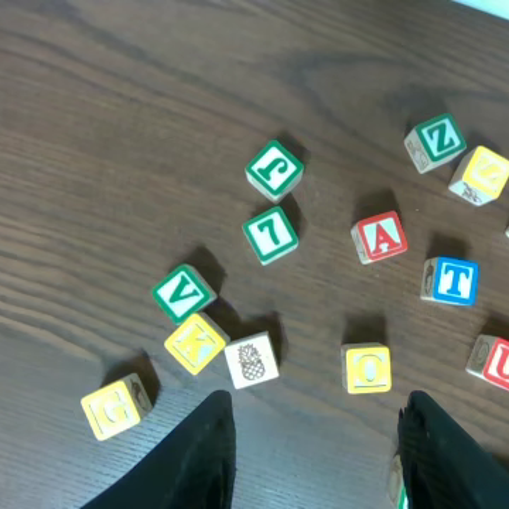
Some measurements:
I'm curious, is the yellow-faced cube near column 195, row 341 wider than 4.4 cm?
A: Yes
B: No
Answer: B
For moving the yellow-faced cube near column 195, row 341 to the yellow cube near column 485, row 168, state the direction in the image: up or down.
A: up
B: down
Answer: A
With the yellow cube near column 485, row 168 as the goal, is the required motion of the yellow-faced cube near column 195, row 341 to the left or to the right in the image?
A: left
B: right
Answer: B
